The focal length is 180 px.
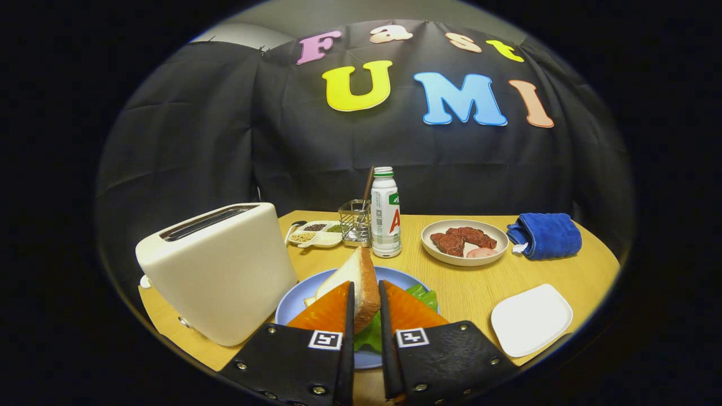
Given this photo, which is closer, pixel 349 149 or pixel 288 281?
pixel 288 281

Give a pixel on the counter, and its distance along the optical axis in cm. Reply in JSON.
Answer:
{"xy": [479, 282], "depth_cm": 25.6}

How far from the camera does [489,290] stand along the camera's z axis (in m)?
0.228

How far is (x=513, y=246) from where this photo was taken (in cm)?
31.9

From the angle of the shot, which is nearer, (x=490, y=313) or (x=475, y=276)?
(x=490, y=313)

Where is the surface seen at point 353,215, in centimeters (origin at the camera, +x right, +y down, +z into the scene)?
(-3.1, 1.3, 43.5)

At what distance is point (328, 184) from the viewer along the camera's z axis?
0.765m

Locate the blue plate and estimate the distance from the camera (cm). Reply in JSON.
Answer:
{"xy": [298, 298], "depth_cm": 22.7}

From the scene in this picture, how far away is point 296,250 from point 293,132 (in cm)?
64.0

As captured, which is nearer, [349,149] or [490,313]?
[490,313]

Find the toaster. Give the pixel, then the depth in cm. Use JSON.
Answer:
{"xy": [220, 265], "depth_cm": 13.8}

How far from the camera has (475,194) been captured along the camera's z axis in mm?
611

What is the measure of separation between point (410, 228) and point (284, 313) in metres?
0.440

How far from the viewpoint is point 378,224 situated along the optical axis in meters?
0.370

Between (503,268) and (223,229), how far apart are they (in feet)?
1.477

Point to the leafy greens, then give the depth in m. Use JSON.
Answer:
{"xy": [424, 297], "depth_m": 0.212}

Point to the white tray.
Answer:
(529,319)

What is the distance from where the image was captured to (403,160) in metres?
0.657

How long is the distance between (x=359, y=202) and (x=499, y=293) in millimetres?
409

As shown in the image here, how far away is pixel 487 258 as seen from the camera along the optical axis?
28.8 centimetres

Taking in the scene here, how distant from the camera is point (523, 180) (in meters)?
0.527

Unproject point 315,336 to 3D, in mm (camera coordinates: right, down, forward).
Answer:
(-23, 63, 60)
